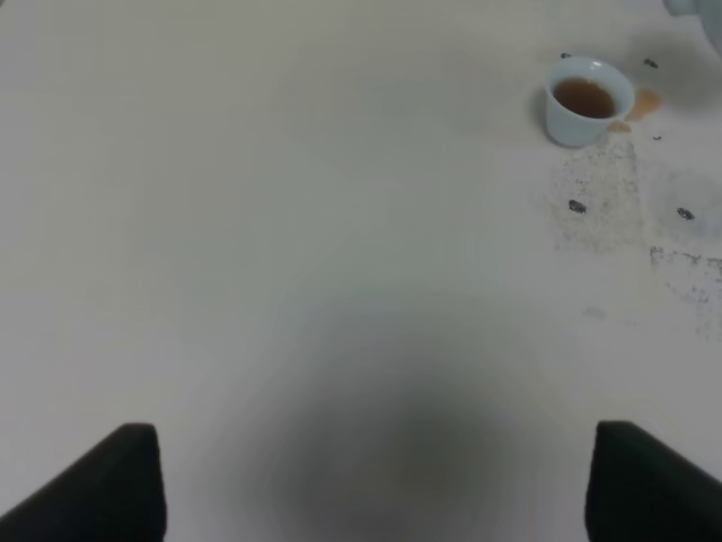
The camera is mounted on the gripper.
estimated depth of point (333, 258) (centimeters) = 41.4
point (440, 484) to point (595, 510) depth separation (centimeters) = 22.7
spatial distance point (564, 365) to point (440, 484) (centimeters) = 10.2
